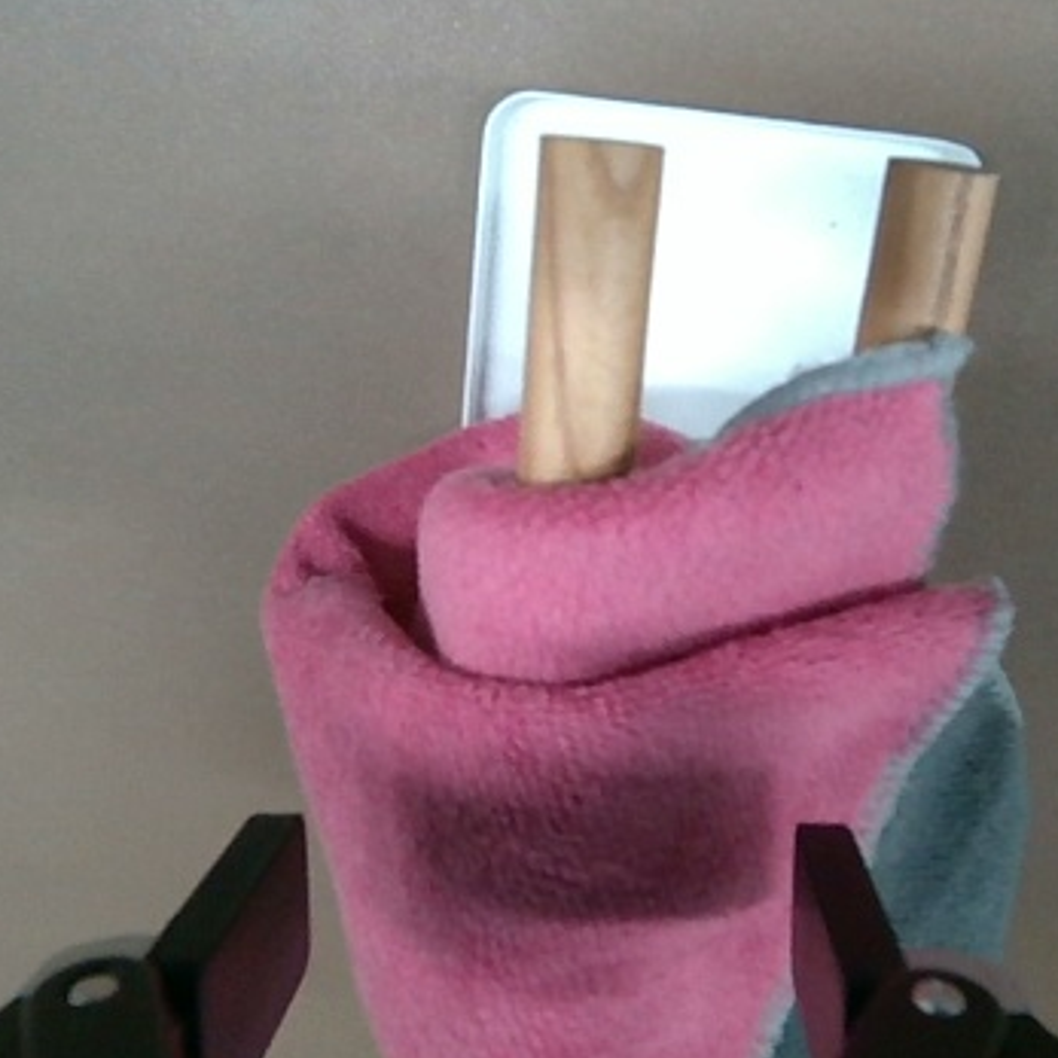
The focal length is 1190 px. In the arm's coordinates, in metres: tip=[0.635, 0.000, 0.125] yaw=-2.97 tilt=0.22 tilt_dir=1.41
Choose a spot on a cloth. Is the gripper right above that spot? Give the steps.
Cloth: pixel (644, 638)
Where the gripper would land: (548, 914)
Gap right in the picture ≈ 0.014 m
Gap up in the picture ≈ 0.043 m
Picture right, in the arm's axes = (cos(yaw), sin(yaw)) = (cos(-2.97), sin(-2.97)) = (-0.985, -0.171)
Picture up, in the arm's axes = (-sin(yaw), cos(yaw)) = (0.171, -0.985)
Move = gap right × picture right + gap up × picture up = 0.014 × (-0.985, -0.171) + 0.043 × (0.171, -0.985) = (-0.006, -0.045) m
Target = tip + move = (0.635, 0.000) + (-0.006, -0.045) = (0.629, -0.045) m
Distance to move = √((-0.006)² + (-0.045)²) = 0.045 m
Lined up (within 0.02 m)? 0.045 ≥ 0.02, so no
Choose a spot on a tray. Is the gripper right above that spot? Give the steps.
Tray: pixel (754, 239)
Where the gripper would land: (548, 914)
Gap right in the picture ≈ 0.032 m
Gap up in the picture ≈ 0.080 m
Picture right, in the arm's axes = (cos(yaw), sin(yaw)) = (cos(-2.97), sin(-2.97)) = (-0.985, -0.171)
Picture up, in the arm's axes = (-sin(yaw), cos(yaw)) = (0.171, -0.985)
Move = gap right × picture right + gap up × picture up = 0.032 × (-0.985, -0.171) + 0.080 × (0.171, -0.985) = (-0.018, -0.084) m
Target = tip + move = (0.635, 0.000) + (-0.018, -0.084) = (0.617, -0.084) m
Distance to move = √((-0.018)² + (-0.084)²) = 0.086 m
Lined up (within 0.02 m)? 0.086 ≥ 0.02, so no
